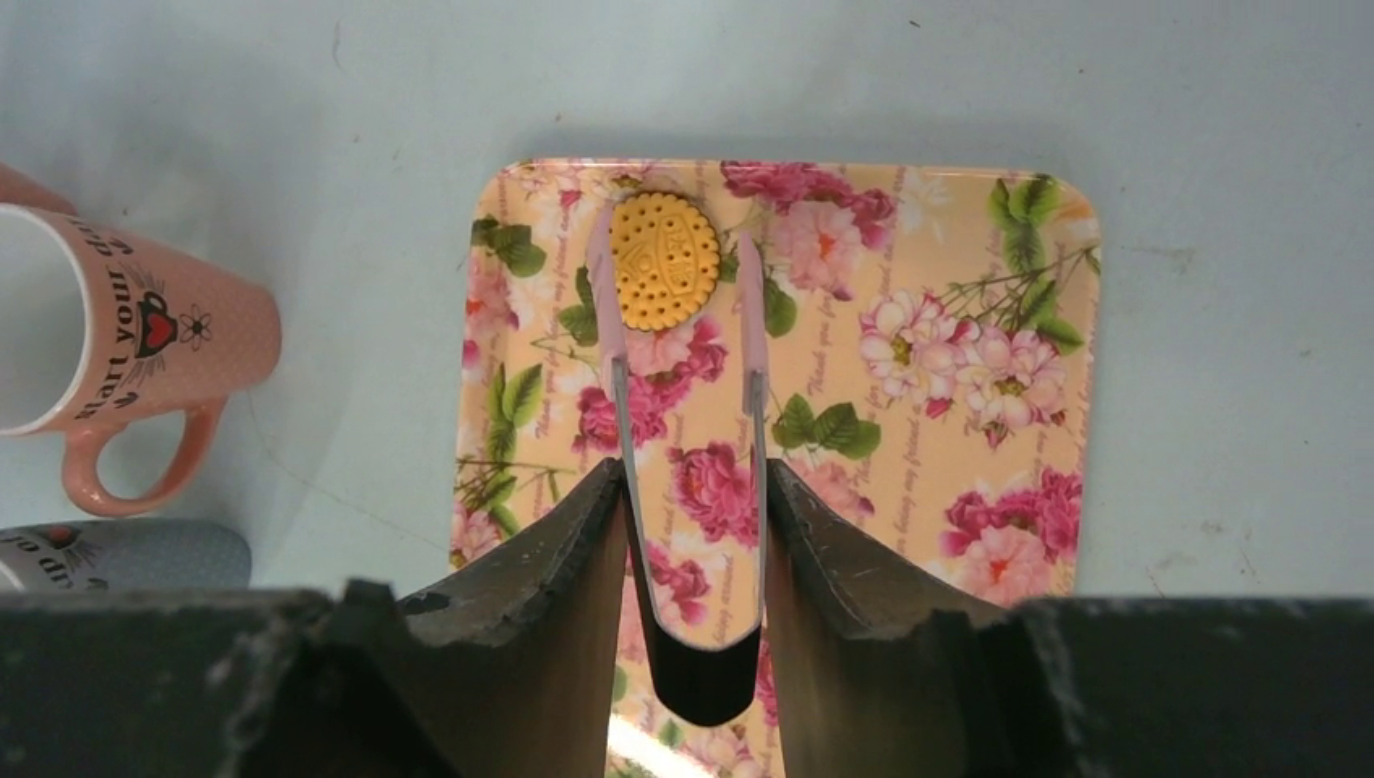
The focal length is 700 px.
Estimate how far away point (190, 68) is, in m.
0.29
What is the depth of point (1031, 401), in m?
0.23
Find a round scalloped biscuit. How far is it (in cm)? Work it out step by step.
Pixel: (665, 247)
Opposite edges: (657, 193), (675, 324)
Size in pixels = sqrt((675 - 657)**2 + (324 - 193)**2) = 132 px
Actual size ~ 4.8 cm
Depth = focal length * actual size / size in pixels = 700 * 4.8 / 132 = 25.5 cm
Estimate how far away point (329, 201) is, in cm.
28.3
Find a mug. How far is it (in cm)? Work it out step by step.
Pixel: (140, 333)
Opposite edges: (70, 498), (152, 242)
Size in pixels = sqrt((152 - 70)**2 + (498 - 242)**2) = 269 px
Actual size ~ 8.8 cm
Depth = focal length * actual size / size in pixels = 700 * 8.8 / 269 = 22.9 cm
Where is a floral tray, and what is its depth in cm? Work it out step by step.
Pixel: (932, 266)
Opposite edges: (464, 387), (1085, 419)
Size in pixels = sqrt((1085 - 464)**2 + (419 - 387)**2) = 622 px
Actual size ~ 21.3 cm
Depth = focal length * actual size / size in pixels = 700 * 21.3 / 622 = 24.0 cm
